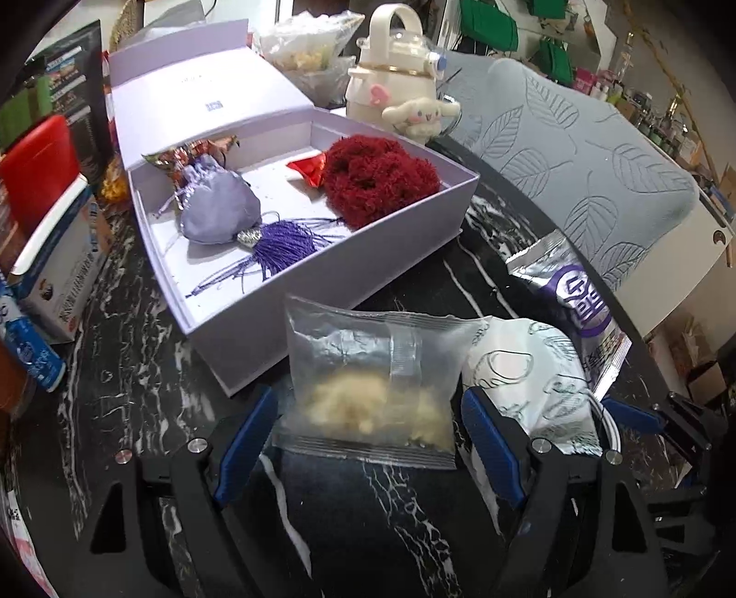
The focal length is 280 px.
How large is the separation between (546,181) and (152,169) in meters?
0.533

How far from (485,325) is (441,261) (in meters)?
0.092

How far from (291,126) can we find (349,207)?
6.56 inches

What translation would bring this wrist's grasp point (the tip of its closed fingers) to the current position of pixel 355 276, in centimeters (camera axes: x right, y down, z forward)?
(-0.6, -5.4, 2.0)

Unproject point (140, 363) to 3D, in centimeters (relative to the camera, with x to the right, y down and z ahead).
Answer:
(-14.0, 3.2, 13.1)

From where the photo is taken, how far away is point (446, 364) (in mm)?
125

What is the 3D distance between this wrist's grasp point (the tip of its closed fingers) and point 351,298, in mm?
55

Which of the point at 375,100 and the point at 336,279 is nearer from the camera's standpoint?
the point at 336,279

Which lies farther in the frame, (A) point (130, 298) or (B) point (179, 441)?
(A) point (130, 298)

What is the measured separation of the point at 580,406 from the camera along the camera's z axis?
92 mm

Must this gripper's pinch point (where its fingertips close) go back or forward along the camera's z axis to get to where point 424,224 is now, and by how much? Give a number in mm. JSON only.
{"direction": "forward", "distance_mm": 42}

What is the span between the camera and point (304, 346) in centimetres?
11.3

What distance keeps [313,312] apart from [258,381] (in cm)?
5.7

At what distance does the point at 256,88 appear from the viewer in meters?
0.240

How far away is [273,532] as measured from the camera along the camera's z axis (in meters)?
0.095

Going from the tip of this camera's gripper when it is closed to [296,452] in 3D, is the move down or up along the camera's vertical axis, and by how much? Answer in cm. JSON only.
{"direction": "down", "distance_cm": 3.3}

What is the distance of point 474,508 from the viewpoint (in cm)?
11.0

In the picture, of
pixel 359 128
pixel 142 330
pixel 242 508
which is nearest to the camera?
pixel 242 508

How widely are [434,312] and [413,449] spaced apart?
0.088 meters

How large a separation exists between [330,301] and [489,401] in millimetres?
93

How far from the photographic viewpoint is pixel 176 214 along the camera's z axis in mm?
208

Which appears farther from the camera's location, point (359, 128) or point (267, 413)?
point (359, 128)

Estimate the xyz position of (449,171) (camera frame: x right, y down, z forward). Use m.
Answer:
(0.068, -0.116, 0.206)

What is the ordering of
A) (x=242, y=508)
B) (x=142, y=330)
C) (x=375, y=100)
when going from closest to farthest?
(x=242, y=508)
(x=142, y=330)
(x=375, y=100)

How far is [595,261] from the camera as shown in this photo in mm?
316

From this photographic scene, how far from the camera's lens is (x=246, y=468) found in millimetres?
75

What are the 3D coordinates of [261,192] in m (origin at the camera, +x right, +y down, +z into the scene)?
(-0.098, -0.110, 0.234)
